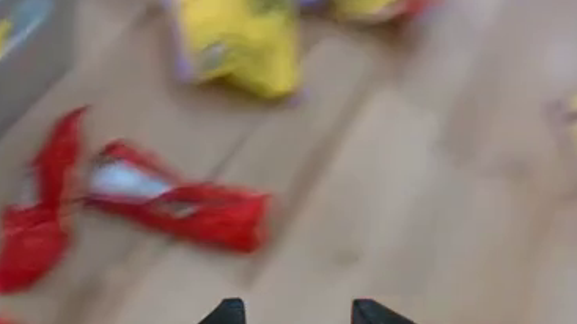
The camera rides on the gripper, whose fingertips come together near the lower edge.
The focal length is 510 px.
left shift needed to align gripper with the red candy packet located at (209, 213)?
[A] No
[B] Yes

[B]

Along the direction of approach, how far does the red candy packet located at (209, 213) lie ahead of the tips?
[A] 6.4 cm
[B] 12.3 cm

[B]

